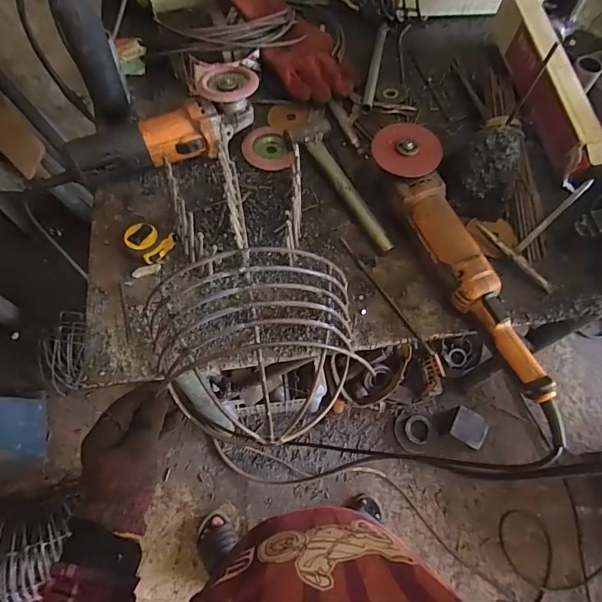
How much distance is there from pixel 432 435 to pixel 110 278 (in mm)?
1102

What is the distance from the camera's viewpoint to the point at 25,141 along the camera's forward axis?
103.9cm

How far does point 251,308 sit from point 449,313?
0.274 m

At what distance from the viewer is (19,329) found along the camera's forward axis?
4.533 ft

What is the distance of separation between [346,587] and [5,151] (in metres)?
1.192

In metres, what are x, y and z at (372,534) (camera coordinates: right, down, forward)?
(0.063, 0.205, 0.358)

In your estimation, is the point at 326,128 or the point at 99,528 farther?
the point at 326,128

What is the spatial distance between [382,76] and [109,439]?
26.92 inches

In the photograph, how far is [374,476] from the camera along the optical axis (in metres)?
1.257

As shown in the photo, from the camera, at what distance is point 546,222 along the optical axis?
1.871 feet

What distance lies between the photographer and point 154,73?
2.264 ft

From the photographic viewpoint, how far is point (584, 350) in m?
1.408

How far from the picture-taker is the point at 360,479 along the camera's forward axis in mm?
1249

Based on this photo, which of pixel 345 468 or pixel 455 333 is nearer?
pixel 455 333

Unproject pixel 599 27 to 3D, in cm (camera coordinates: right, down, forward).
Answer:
(84.5, -77.4, 115.3)

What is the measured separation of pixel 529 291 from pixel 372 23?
55.7 cm

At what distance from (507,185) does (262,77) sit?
16.52 inches

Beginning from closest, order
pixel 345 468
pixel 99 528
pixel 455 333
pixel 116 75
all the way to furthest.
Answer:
pixel 99 528 < pixel 455 333 < pixel 116 75 < pixel 345 468

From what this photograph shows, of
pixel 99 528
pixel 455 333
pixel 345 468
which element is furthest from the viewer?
pixel 345 468

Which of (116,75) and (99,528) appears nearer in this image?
(99,528)

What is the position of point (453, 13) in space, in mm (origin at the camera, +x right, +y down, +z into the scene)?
(282, -534, 757)

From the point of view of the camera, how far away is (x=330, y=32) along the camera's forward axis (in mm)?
710

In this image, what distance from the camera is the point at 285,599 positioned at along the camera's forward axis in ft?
0.944
